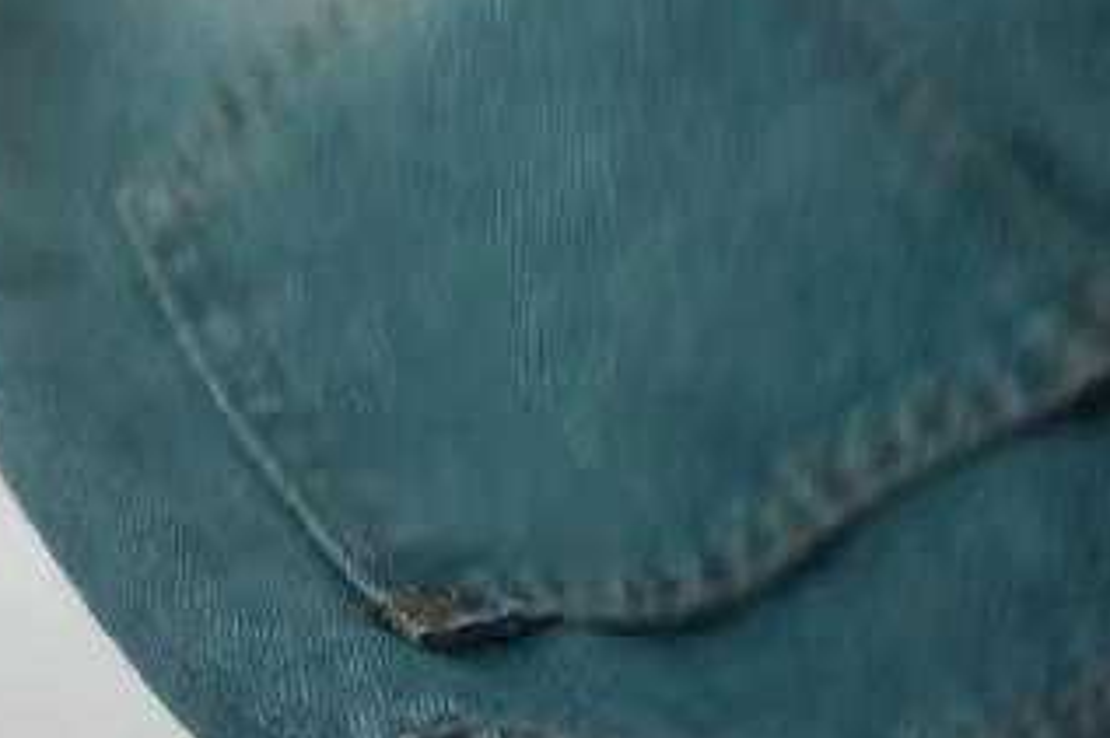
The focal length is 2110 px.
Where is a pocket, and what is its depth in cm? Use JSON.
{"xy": [583, 271], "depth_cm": 31.3}
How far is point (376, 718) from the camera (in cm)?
27.7
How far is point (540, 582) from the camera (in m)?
0.288
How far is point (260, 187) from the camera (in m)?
0.336
